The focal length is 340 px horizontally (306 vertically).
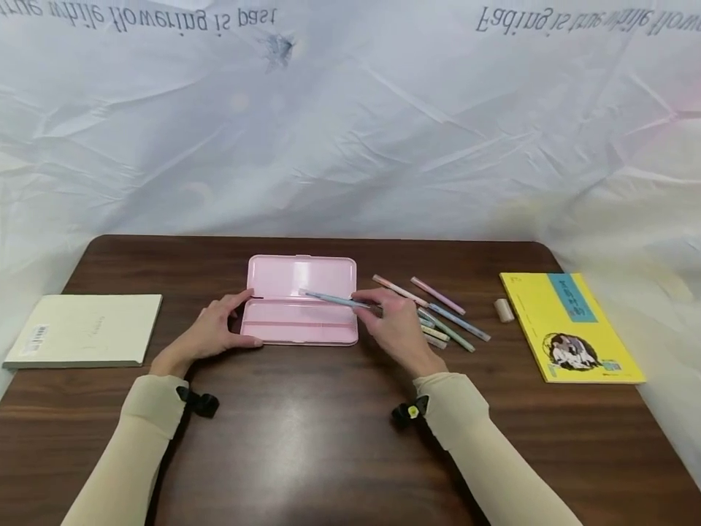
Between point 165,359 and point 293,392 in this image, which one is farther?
point 293,392

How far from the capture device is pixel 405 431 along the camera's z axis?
50.2 cm

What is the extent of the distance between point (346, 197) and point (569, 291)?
0.485 m

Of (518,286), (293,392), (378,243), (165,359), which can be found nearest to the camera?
(165,359)

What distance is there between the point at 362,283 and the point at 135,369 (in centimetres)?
41.9

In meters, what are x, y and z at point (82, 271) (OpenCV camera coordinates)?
(-0.513, 0.018, 0.601)

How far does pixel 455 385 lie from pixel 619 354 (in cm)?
37.6

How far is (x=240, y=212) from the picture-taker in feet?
2.168

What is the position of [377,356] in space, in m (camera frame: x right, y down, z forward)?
(0.043, 0.176, 0.582)

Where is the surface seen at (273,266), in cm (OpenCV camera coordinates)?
(-14.2, 0.6, 61.0)

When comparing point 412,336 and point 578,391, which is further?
point 578,391

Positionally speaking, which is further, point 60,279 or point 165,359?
point 60,279

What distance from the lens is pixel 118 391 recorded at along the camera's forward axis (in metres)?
0.479

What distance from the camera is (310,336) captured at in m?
0.572

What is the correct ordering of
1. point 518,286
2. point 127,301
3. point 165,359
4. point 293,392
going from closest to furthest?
1. point 165,359
2. point 293,392
3. point 127,301
4. point 518,286

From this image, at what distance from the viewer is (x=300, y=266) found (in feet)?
2.017

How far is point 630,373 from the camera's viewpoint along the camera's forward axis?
23.49 inches

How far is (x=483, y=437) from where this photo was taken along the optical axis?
0.416 m

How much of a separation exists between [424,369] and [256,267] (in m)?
0.343

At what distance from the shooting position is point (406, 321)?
47.8 centimetres

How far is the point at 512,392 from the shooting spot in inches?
22.22

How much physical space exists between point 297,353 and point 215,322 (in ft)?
0.489

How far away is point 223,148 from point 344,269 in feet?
1.010
